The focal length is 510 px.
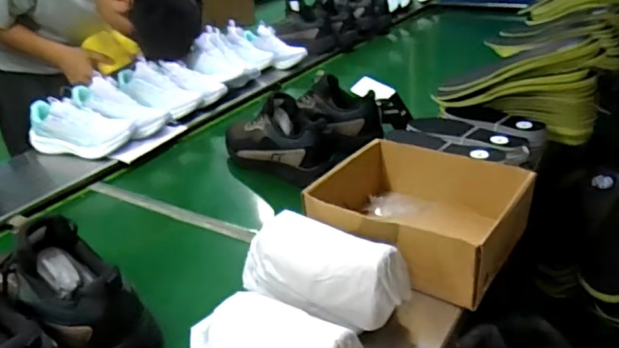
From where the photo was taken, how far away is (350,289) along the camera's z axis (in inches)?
22.14

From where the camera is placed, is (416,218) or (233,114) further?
(233,114)

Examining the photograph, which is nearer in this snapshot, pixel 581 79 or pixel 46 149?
pixel 581 79

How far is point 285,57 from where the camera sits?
1.530 meters

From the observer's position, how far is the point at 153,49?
4.145 feet

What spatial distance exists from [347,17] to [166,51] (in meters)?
0.649

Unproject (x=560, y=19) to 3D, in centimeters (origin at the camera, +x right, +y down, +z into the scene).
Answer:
(74.1, -45.7, 148.6)

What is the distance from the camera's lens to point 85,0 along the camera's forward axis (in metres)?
1.312

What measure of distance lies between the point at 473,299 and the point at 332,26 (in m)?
1.222

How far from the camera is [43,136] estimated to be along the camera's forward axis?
1109mm

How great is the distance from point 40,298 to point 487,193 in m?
0.637

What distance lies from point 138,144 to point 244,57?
0.481 meters

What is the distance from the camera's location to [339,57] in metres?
1.658

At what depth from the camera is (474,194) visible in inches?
31.56

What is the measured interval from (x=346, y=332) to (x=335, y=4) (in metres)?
1.490

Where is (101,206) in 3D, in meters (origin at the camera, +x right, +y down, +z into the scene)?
(-0.421, 0.066, 1.044)

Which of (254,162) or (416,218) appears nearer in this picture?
(416,218)

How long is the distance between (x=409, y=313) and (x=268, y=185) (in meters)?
0.448

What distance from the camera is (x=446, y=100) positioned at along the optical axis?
103.1cm

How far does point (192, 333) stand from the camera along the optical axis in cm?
59.9

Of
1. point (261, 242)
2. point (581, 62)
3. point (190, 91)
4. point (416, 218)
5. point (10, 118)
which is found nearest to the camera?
point (261, 242)

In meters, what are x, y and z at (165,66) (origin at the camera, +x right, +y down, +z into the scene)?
(-0.358, -0.267, 1.285)

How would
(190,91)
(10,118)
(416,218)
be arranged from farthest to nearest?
(10,118)
(190,91)
(416,218)
